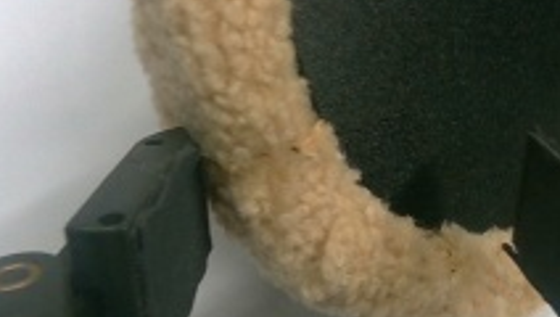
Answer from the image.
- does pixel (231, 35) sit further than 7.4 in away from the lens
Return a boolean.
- false
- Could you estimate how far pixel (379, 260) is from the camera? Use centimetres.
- 10.0 cm
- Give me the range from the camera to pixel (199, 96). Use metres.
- 0.091 m
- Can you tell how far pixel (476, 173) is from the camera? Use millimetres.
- 119 mm
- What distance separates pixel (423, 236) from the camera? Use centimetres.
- 10.9 cm
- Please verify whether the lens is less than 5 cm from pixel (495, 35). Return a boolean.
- false
